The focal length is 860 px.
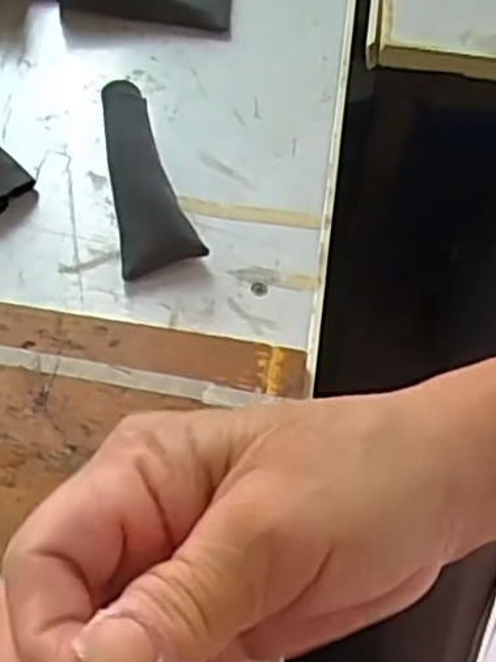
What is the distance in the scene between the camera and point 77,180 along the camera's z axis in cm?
45.3

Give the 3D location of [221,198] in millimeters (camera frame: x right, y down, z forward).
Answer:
(-14, -70, 450)

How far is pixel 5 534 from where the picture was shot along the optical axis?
0.35 metres

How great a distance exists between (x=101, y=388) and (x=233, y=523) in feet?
0.67

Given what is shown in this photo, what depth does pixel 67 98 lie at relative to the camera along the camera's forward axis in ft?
1.57

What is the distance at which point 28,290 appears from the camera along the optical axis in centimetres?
41.6

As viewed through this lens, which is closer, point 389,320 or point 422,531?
point 422,531

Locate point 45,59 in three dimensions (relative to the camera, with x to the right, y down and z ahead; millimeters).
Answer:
(-121, -162, 498)

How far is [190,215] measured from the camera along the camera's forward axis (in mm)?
444

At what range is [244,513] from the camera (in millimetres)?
188

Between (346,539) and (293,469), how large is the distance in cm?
1.8

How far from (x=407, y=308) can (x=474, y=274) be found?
0.09 meters

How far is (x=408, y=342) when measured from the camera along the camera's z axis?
1.02m

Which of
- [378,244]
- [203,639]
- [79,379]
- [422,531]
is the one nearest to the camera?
[203,639]

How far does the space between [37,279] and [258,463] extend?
0.835 ft

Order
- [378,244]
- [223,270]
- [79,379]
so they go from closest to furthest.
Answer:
[79,379], [223,270], [378,244]

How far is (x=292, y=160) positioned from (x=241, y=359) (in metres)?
0.13

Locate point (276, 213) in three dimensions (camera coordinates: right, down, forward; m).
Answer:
(0.015, -0.062, 0.448)

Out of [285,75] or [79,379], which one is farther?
[285,75]

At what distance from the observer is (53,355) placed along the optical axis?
1.270 feet

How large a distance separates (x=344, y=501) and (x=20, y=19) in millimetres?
419

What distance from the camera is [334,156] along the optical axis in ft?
1.52
